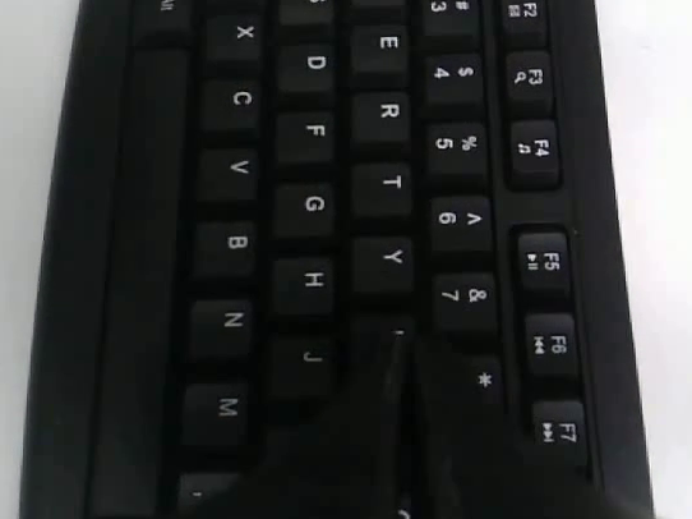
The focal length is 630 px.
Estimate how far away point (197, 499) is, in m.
0.138
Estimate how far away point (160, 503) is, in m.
0.138
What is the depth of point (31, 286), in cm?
17.0
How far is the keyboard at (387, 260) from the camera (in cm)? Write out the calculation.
True size: about 14.2 cm
Edges: (44, 260), (622, 260)
Size in the image = 622 - 44 = 578 px
Distance = focal length * true size / size in the image = 630 * 14.2 / 578 = 15.5 cm
